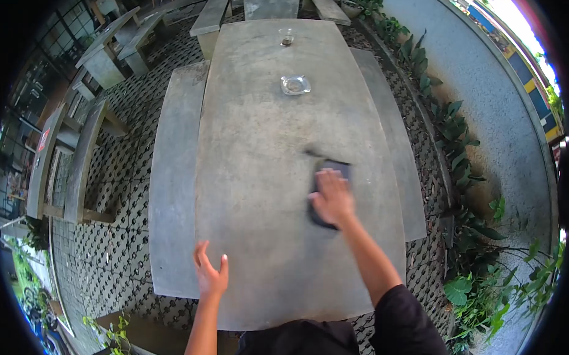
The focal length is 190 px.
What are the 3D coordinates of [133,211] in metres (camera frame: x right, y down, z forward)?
(-1.256, 0.264, 1.181)

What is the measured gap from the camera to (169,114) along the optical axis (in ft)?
3.06

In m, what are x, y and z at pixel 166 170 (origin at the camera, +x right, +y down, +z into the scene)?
(-0.604, -0.042, 0.835)

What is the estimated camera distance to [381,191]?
0.57 m

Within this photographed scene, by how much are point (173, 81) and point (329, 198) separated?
1242 millimetres

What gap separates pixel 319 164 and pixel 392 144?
685 mm

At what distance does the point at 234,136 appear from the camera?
608 millimetres

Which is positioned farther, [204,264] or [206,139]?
[206,139]

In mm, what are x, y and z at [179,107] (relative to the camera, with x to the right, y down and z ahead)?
(-625, -425, 955)

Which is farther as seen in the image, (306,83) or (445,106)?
(445,106)

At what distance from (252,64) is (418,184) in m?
1.05

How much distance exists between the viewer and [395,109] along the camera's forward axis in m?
1.00

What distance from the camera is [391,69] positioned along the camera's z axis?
170.5 cm

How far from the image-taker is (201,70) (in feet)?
3.41

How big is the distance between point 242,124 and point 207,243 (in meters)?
0.41

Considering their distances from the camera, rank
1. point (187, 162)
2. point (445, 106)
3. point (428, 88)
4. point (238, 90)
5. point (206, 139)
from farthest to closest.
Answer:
point (428, 88) → point (445, 106) → point (187, 162) → point (238, 90) → point (206, 139)

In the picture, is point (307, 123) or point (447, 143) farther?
point (447, 143)

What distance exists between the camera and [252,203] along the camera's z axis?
54.9 centimetres

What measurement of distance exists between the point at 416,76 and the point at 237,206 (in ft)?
7.86

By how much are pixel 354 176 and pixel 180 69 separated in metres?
1.32

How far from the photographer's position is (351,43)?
1.78 meters

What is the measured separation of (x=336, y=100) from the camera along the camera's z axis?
0.67 m

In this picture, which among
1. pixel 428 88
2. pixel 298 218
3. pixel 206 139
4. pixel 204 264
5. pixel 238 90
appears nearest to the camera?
pixel 204 264
